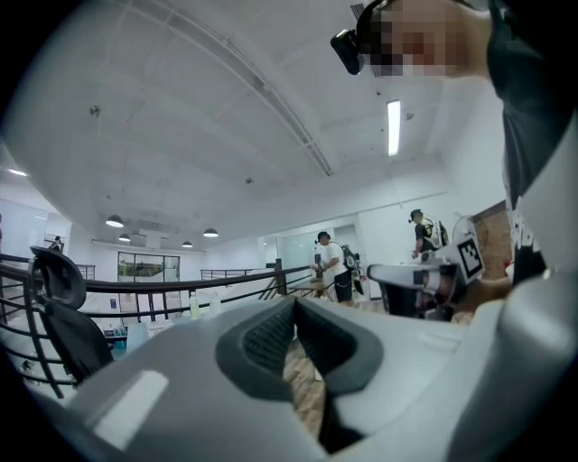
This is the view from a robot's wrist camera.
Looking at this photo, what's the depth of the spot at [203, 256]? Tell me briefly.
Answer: 6.86 m.
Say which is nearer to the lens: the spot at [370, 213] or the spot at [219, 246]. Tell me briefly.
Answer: The spot at [370, 213] is the nearer one.
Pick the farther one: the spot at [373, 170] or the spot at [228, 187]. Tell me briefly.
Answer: The spot at [228, 187] is further.
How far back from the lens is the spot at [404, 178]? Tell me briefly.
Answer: 2.78 m.
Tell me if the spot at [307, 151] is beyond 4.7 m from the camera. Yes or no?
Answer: no
